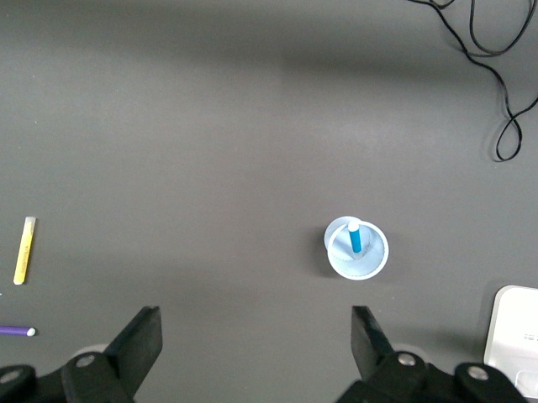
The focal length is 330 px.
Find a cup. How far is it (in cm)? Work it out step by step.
Location: (369, 261)
Edge pixels: (356, 218), (356, 280)
Size in the image = 280 - 218 = 62 px
True size: about 9.6 cm
Distance from the camera = focal length * true size / size in the image = 330 * 9.6 / 62 = 51.1 cm
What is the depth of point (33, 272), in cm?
62.7
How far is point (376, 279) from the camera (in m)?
0.590
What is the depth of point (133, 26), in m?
0.576
